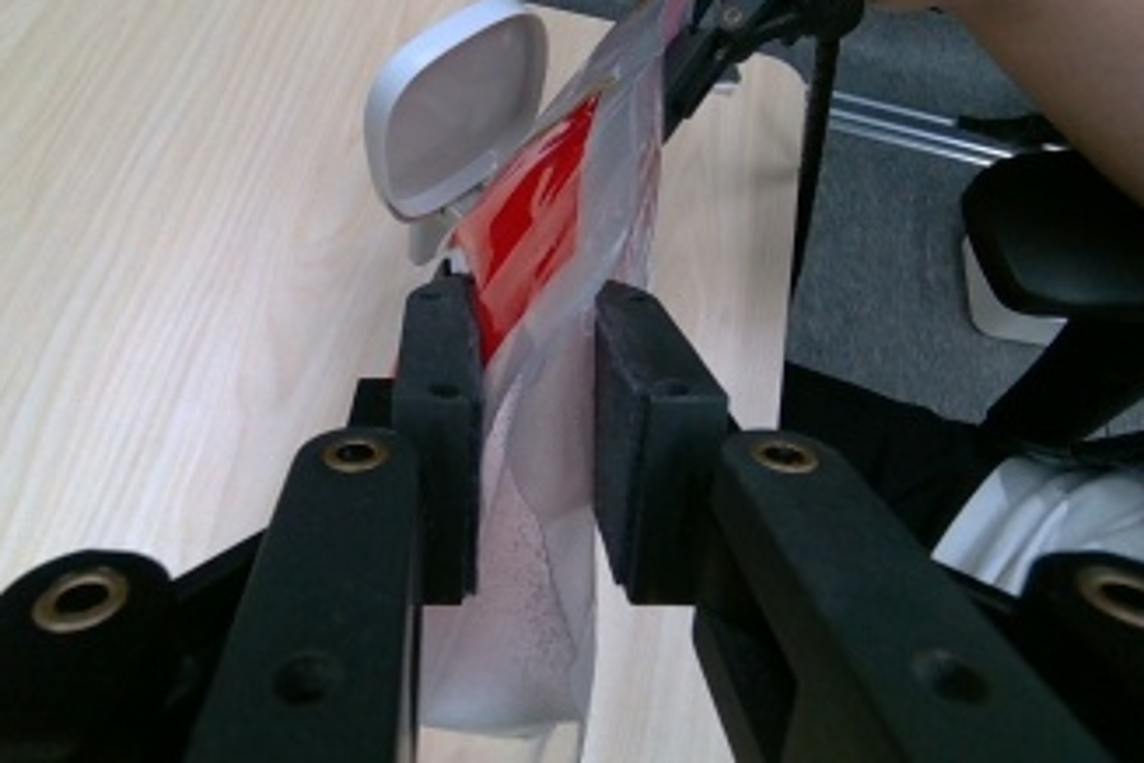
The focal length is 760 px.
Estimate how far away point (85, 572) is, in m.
0.063
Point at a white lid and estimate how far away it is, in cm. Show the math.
Position in the image: (456, 89)
Edges: (374, 183), (538, 19)
Size in pixels = √((538 - 374)² + (183 - 19)²) = 232 px
Physical size ≈ 7.8 cm
Distance from the camera = focal length · physical size / size in pixels = 760 · 7.8 / 232 = 25.6 cm
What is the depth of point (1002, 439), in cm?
44.5
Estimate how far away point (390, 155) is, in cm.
25.4
